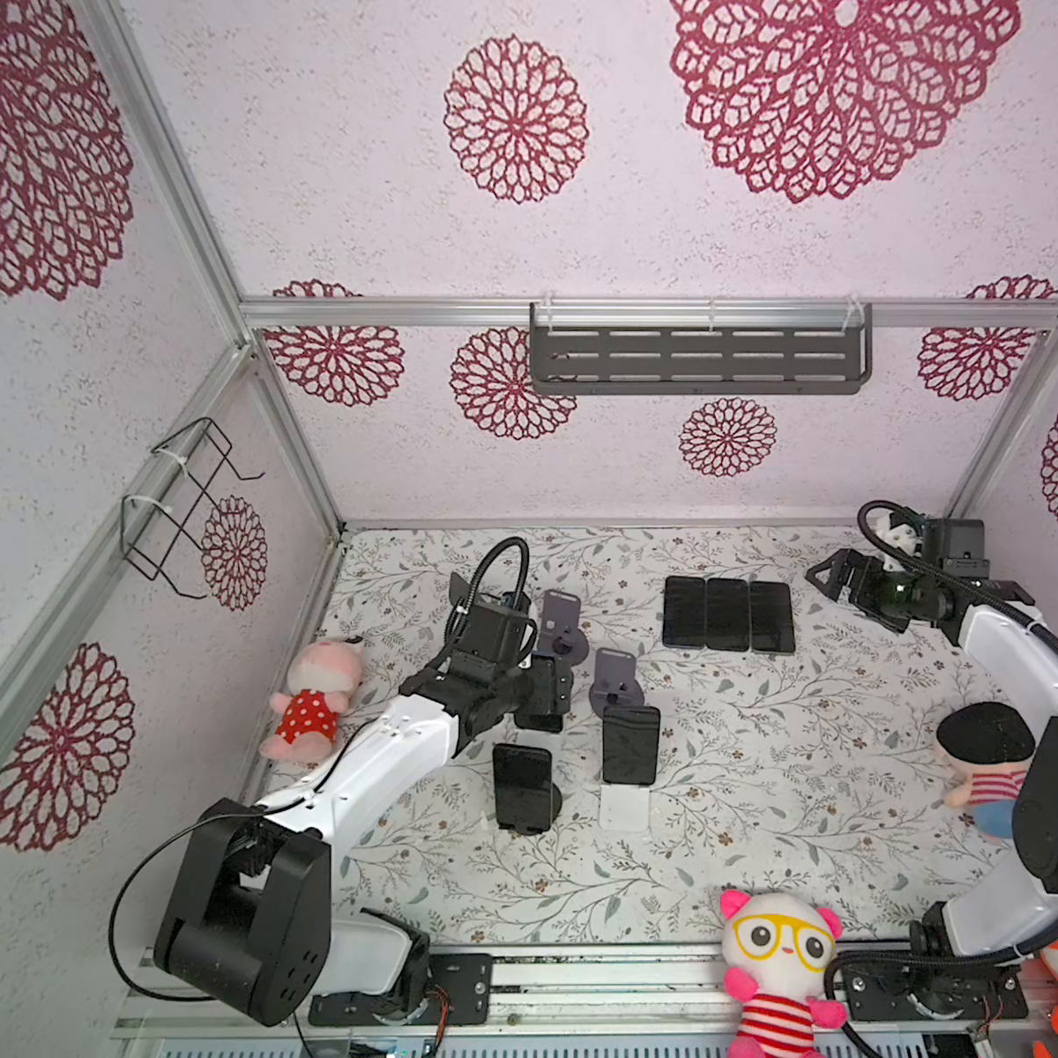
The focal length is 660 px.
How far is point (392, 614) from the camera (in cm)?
110.9
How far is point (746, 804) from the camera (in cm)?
90.3
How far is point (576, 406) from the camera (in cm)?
109.9
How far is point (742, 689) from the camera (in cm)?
102.1
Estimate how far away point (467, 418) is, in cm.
110.9
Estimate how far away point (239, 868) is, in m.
0.476
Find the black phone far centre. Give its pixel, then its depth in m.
(686, 600), 1.130 m
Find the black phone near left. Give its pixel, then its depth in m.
(525, 796), 0.973 m
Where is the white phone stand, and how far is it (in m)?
(622, 808), 0.892 m
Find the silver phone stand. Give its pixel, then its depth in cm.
(552, 741), 94.7 cm
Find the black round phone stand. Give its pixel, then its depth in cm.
(555, 801), 90.1 cm
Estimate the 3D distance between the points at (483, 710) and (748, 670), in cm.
52.7
